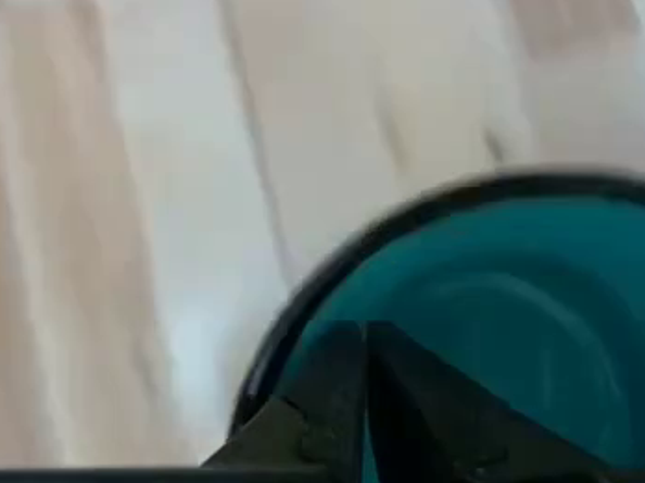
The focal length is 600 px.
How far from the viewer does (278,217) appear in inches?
8.14

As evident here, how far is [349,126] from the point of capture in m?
0.21

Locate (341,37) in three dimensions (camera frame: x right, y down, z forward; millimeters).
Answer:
(7, -71, 211)

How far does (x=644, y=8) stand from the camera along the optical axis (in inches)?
8.11

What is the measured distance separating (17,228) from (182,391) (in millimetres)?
84

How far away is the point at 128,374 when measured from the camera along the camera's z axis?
0.20m

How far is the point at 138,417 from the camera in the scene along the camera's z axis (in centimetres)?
20.4

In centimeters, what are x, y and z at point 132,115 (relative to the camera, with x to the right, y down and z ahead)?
(-6.8, -4.5, 21.2)

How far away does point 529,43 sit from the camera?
0.679 feet

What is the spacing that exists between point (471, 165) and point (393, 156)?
26 millimetres

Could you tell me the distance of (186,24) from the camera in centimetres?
21.4

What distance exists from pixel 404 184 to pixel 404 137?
0.053ft

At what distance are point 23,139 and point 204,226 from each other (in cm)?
7.5

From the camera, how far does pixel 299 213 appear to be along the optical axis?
20.7 centimetres

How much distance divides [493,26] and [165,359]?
0.529ft

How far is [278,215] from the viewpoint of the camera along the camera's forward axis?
0.21m

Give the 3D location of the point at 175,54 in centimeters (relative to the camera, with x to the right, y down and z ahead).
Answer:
(-5.3, -6.7, 21.3)

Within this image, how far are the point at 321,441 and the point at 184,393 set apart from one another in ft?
0.50
